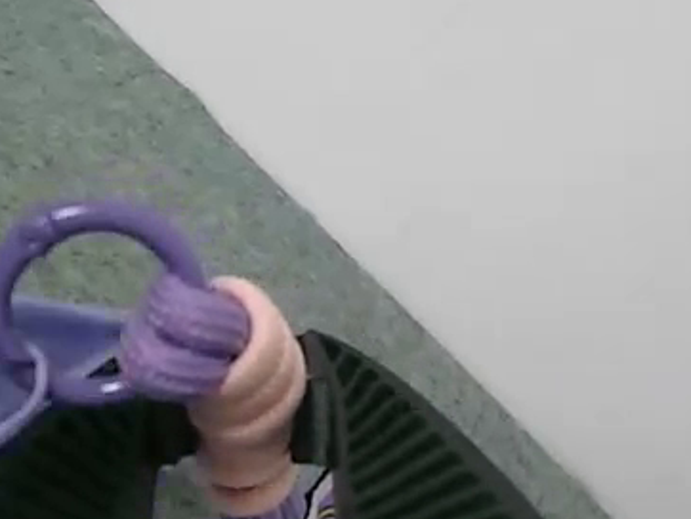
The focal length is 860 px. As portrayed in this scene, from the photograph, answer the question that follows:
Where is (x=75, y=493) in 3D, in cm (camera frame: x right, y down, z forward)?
(-2.9, 2.5, 9.3)

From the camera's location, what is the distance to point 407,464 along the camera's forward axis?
0.324 feet

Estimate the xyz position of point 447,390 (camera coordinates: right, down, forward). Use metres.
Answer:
(0.056, 0.072, 0.488)

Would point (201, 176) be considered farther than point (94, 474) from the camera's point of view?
Yes

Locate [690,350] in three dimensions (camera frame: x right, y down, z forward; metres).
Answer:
(0.170, 0.044, 0.442)

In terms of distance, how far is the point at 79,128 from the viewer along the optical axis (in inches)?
18.41

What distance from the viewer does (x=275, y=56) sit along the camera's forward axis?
0.501 meters

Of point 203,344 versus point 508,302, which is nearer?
point 203,344

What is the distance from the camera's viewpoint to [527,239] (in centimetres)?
46.3

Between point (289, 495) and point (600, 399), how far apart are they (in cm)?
38.1

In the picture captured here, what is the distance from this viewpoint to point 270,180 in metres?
0.528

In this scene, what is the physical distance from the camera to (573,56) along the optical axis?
0.415m

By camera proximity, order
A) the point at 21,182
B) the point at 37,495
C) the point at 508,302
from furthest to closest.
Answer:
the point at 508,302 > the point at 21,182 > the point at 37,495

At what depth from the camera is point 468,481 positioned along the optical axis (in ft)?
0.311

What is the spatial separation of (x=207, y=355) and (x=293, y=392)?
15 mm

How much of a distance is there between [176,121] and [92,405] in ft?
1.413

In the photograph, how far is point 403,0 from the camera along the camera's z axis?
1.471 ft

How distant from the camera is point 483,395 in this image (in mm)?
503

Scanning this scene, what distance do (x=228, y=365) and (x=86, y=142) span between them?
389 millimetres

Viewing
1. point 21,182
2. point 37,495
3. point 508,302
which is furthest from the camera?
point 508,302

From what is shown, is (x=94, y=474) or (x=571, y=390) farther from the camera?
(x=571, y=390)

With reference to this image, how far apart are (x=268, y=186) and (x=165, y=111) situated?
0.078m

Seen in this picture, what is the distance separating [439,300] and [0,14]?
1.019 feet
